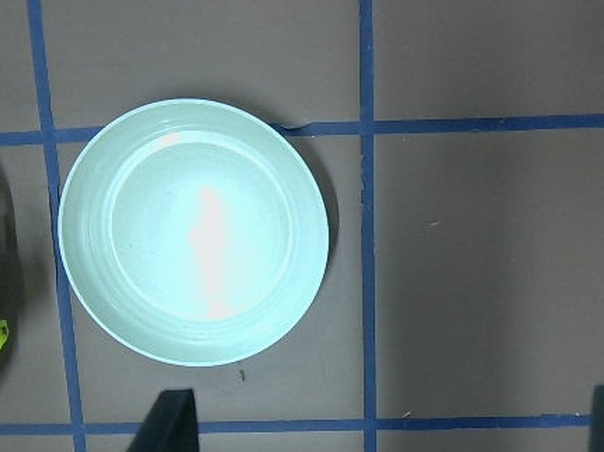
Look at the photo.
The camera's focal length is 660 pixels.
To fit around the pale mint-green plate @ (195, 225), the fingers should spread 0.20 m.
